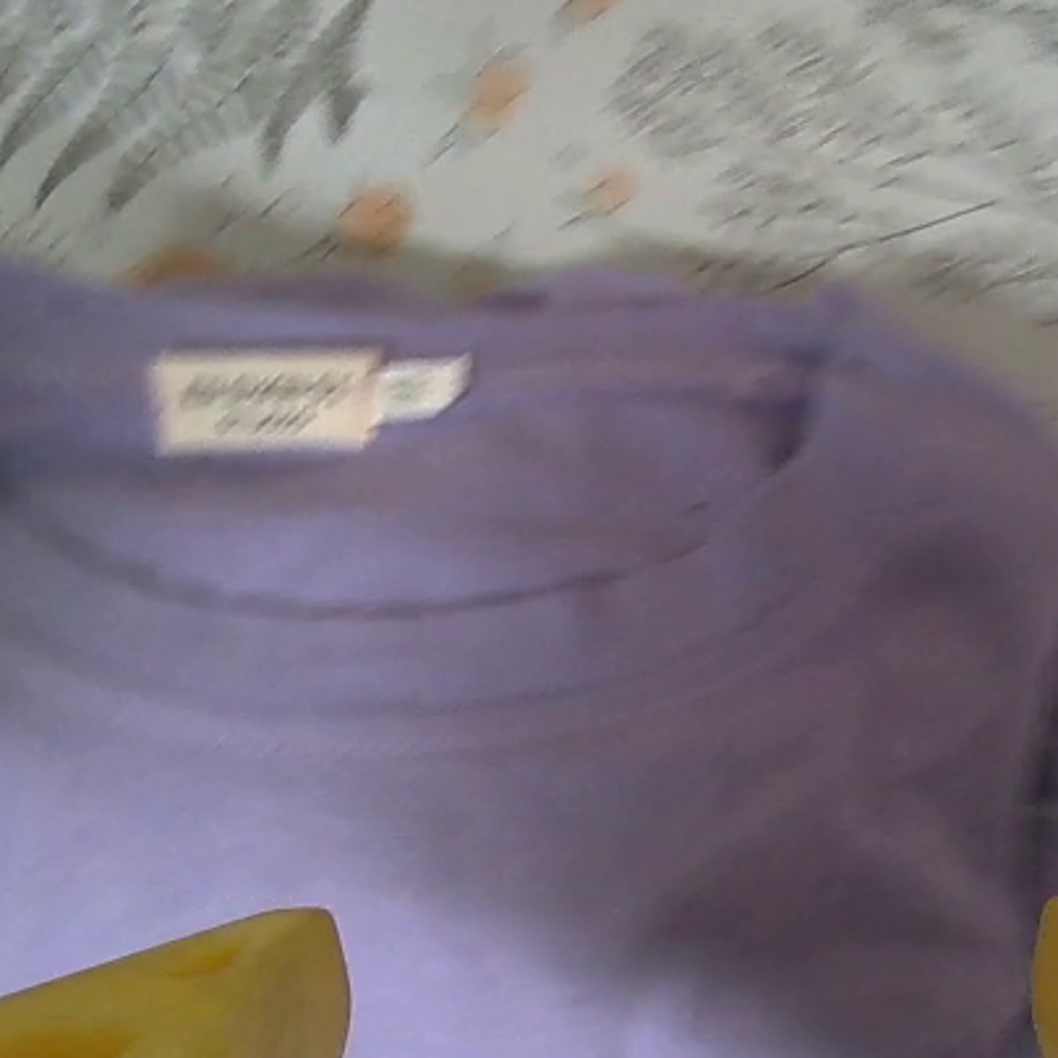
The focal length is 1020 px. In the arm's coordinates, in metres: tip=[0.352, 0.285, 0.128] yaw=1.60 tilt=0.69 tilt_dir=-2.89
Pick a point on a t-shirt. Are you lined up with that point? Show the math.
T-shirt: pixel (628, 641)
Where the gripper would land if lowered vertically: (762, 896)
Gap right in the image ≈ -0.019 m
Gap up in the image ≈ 0.039 m
Image right, in the arm's axes = (cos(yaw), sin(yaw)) = (cos(1.60), sin(1.60)) = (-0.029, 1.000)
Image up, in the arm's axes = (-sin(yaw), cos(yaw)) = (-1.000, -0.029)
Move = gap right × image right + gap up × image up = -0.019 × (-0.029, 1.000) + 0.039 × (-1.000, -0.029) = (-0.038, -0.020) m
Goal = tip + move = (0.352, 0.285) + (-0.038, -0.020) = (0.314, 0.265) m
Length of the move = √((-0.038)² + (-0.020)²) = 0.043 m
Lined up (within 0.02 m)? 0.043 ≥ 0.02, so no
